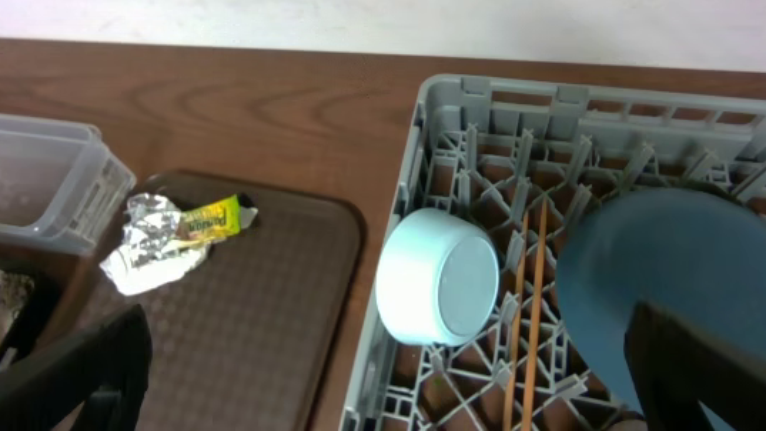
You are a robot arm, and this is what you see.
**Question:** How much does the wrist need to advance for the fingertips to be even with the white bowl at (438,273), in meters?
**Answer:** approximately 0.22 m

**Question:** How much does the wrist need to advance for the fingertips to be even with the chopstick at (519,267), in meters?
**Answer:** approximately 0.30 m

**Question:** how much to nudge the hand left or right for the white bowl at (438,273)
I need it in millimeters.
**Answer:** right 35 mm

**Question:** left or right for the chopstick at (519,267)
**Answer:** right

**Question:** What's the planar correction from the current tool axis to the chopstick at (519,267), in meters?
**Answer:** right 0.12 m, down 0.20 m

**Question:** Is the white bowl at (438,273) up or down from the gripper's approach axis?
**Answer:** down

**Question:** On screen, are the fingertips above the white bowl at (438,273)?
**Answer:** no

